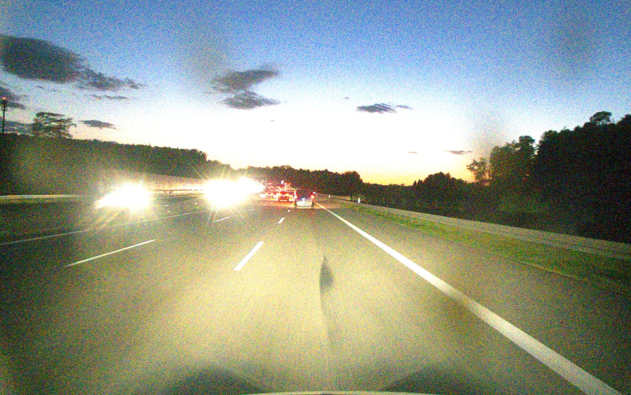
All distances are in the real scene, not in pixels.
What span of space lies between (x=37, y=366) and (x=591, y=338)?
570 cm

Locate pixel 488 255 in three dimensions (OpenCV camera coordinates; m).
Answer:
(4.58, 1.59, 14.46)

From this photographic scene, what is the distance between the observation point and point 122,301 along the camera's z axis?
755 centimetres

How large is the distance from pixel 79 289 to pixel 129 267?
2.69 meters

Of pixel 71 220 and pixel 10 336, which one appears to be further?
pixel 71 220

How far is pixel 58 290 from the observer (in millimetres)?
8160

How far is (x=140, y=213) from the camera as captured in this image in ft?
103

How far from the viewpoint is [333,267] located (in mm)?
11513

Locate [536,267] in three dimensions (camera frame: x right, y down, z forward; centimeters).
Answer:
(491, 159, 1210)

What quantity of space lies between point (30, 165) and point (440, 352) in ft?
227

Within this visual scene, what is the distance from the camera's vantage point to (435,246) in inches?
665

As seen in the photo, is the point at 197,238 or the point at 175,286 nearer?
the point at 175,286

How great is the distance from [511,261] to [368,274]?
15.3 feet

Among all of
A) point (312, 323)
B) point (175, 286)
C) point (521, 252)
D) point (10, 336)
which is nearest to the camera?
point (10, 336)

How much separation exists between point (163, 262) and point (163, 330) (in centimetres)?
623

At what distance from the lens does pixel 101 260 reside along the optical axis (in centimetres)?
1182

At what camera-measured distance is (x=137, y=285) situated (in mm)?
8748

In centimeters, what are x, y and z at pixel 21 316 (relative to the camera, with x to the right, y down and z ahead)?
(-366, 142, 649)

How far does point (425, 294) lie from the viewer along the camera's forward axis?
8526 mm

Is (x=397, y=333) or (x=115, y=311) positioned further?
(x=115, y=311)

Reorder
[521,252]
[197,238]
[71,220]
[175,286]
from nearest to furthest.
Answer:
[175,286] → [521,252] → [197,238] → [71,220]

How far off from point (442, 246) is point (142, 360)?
1326 centimetres

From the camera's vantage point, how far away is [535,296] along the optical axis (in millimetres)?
8495
